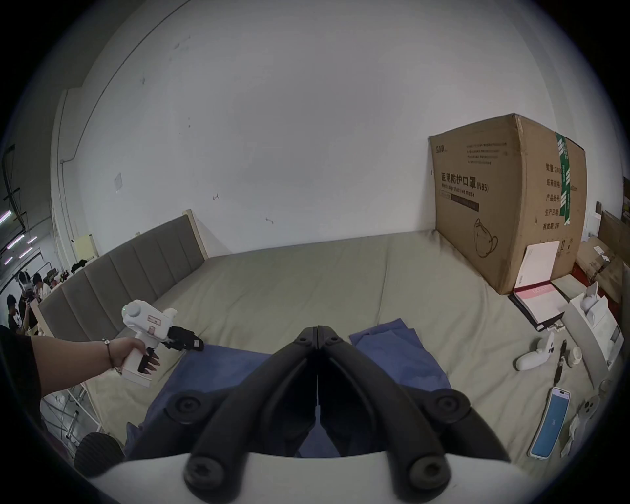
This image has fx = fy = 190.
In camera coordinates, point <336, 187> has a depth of 910 millimetres.
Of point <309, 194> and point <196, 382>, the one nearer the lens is point <196, 382>.
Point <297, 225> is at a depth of 1032 millimetres.
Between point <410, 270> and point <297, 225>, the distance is 651 millimetres.
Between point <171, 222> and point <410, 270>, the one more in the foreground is point <410, 270>.
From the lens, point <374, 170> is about 841 millimetres away.
